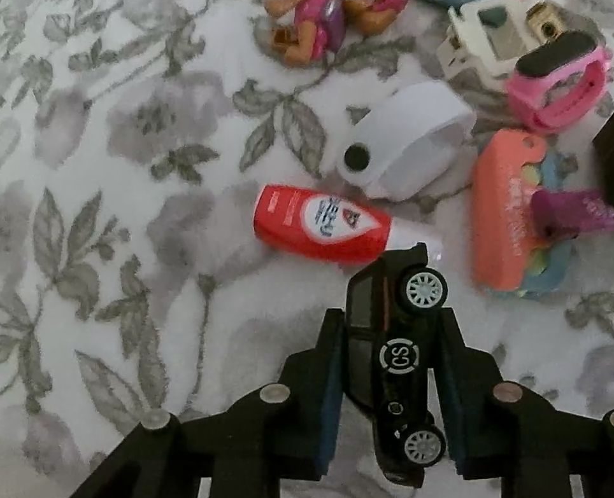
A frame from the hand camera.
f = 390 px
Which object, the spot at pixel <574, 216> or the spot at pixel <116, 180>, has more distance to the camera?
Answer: The spot at pixel <116, 180>.
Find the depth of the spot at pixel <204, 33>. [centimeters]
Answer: About 20.3 centimeters.
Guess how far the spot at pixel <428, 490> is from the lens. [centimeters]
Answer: About 13.5 centimeters.
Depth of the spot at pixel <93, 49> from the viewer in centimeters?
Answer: About 21.6 centimeters.
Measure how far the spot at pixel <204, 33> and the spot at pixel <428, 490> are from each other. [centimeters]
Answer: About 26.1 centimeters.
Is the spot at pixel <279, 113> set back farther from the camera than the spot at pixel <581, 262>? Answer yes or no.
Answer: Yes.
